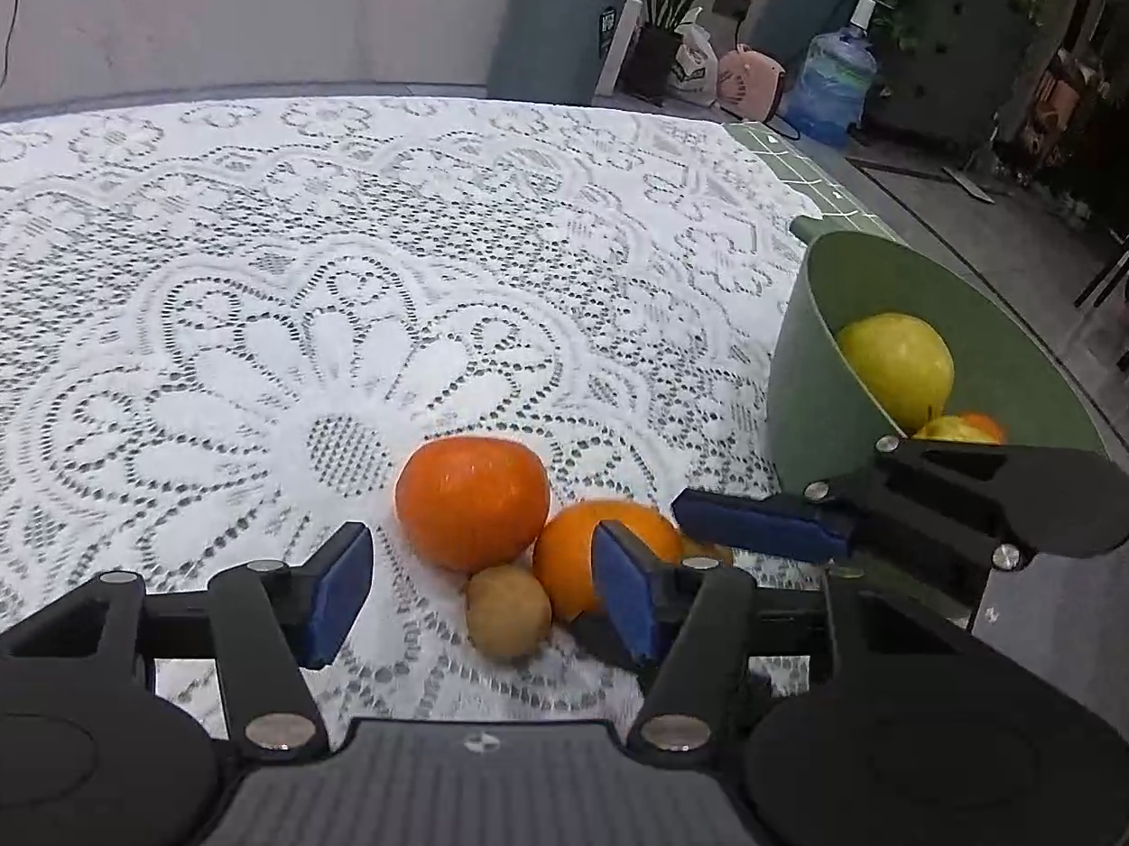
Input: narrower than 44 mm, the small brown fruit at (510, 613)? True or false?
Output: true
Input: Please report the distance between the lens and the small brown fruit at (510, 613). Use mm. No need to be exact.
Output: 181 mm
